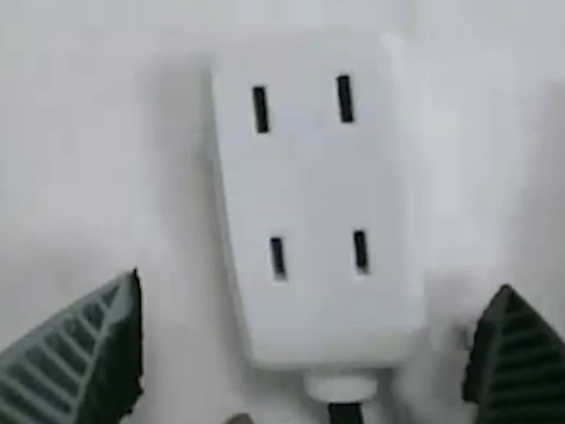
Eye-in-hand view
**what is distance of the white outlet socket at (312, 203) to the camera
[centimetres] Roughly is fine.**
13 cm

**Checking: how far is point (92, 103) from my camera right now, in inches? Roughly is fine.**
6 in

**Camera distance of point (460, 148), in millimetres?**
137 mm

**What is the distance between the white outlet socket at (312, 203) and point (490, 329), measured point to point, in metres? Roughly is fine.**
0.03 m

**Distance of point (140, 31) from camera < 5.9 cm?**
Nope

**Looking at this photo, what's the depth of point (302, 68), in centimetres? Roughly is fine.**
13 cm

